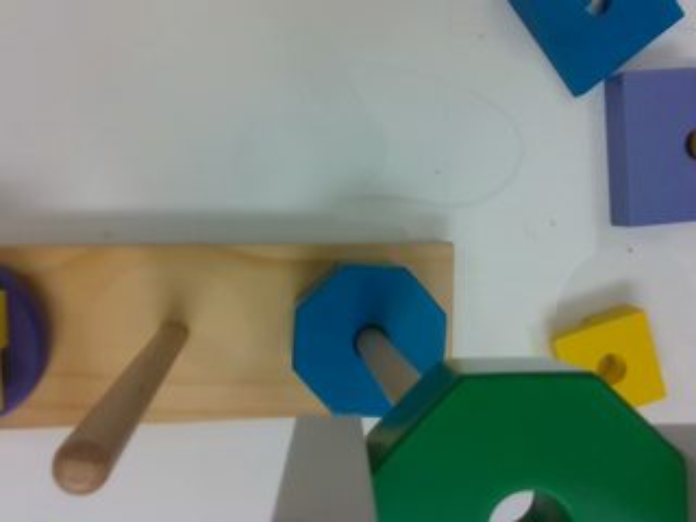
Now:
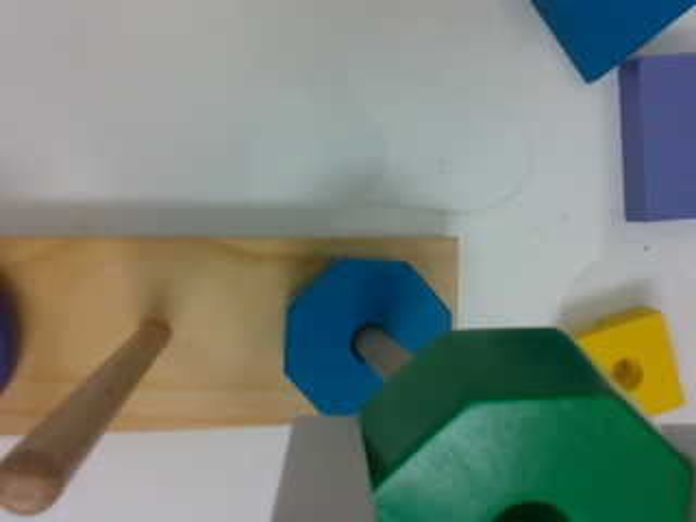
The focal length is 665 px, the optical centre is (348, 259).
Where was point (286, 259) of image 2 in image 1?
[293, 264]
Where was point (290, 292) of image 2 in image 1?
[298, 294]
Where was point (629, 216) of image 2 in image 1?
[614, 221]
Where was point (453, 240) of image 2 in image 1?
[449, 245]
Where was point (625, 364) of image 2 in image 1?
[610, 358]
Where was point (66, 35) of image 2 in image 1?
[89, 58]
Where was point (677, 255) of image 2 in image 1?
[660, 257]
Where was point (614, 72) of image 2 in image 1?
[600, 87]
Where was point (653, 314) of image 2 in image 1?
[636, 312]
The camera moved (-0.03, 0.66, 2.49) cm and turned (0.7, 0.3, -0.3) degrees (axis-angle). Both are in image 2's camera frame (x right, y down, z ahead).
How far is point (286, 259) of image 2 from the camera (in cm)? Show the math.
Same point in image 1: (293, 264)
Lens distortion: small
Without the rotation = (293, 264) rotated by (-0.7, -0.3, 0.3) degrees = (289, 272)
Shift in y = 272 - 259 = 13 px
Pixels from centre = 272 - 259 = 13 px
Depth = (focal length * move down - pixels from centre * move ahead) / shift = (665 * 0.66 - 13 * 2.49) / 13 = (438.9 - 32.37) / 13 = 406.53 / 13 = 31.3 cm
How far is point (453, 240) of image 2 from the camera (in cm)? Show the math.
Same point in image 1: (449, 245)
Lens distortion: small
Without the rotation = (449, 245) rotated by (-0.7, -0.3, 0.3) degrees = (445, 254)
Shift in y = 254 - 240 = 14 px
Pixels from centre = 254 - 259 = -5 px
Depth = (focal length * move down - pixels from centre * move ahead) / shift = (665 * 0.66 - (-5) * 2.49) / 14 = (438.9 - (-12.45)) / 14 = 451.35 / 14 = 32.2 cm
